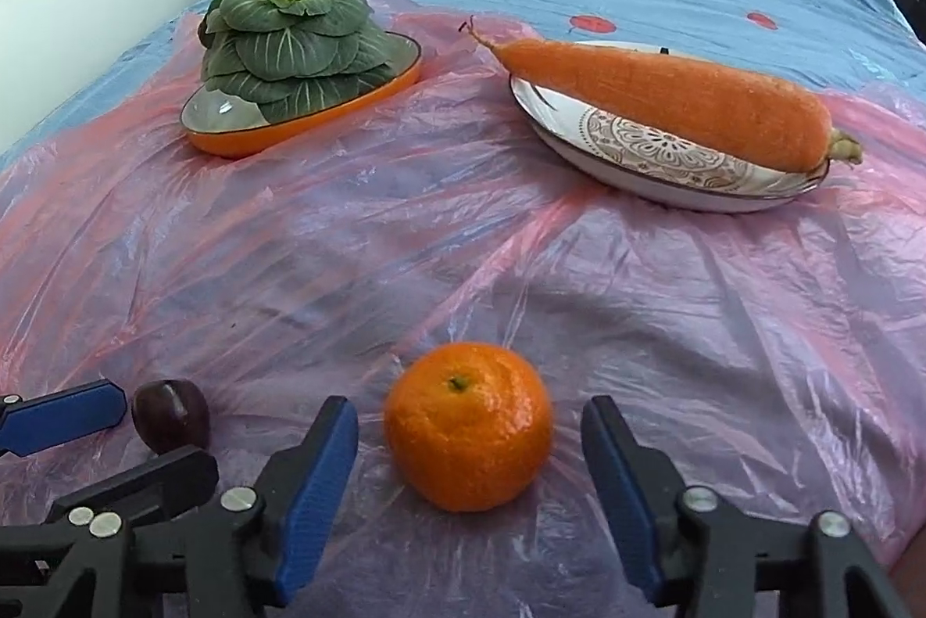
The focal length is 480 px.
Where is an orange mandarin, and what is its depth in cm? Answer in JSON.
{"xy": [469, 436], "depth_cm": 10.7}
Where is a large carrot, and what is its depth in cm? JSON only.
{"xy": [670, 104], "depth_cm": 21.1}
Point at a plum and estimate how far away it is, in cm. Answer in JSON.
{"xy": [170, 414], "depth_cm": 12.3}
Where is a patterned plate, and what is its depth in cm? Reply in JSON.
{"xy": [646, 155], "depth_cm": 21.9}
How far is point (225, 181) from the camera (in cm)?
22.1
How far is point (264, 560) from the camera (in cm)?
6.2
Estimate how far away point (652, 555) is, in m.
0.064
